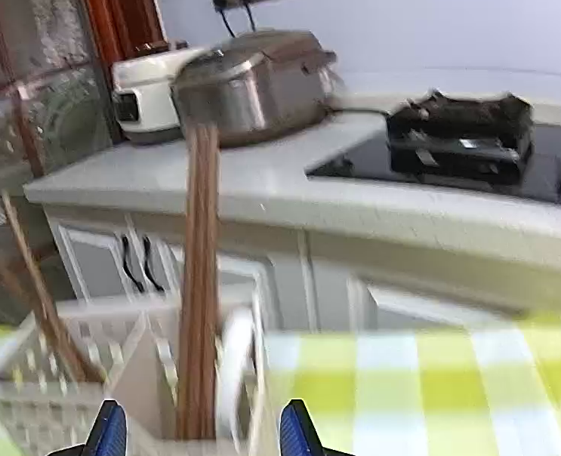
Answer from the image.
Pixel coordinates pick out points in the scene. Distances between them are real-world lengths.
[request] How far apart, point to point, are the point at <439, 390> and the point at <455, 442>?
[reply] It's about 58 millimeters.
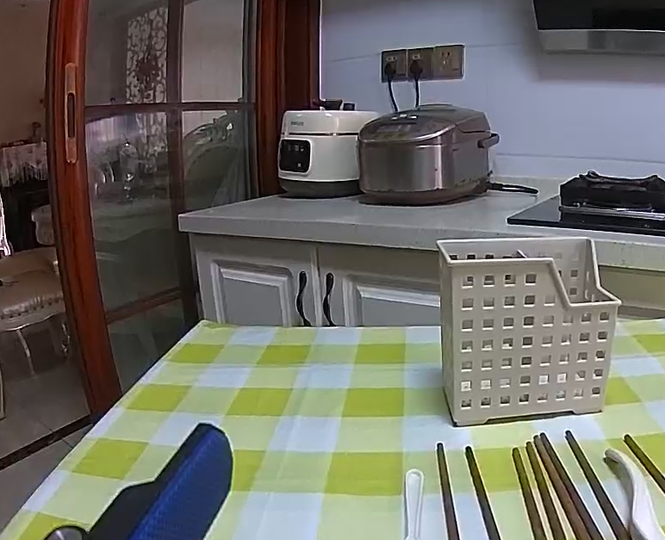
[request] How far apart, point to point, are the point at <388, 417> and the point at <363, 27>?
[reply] It's about 1349 millimeters.
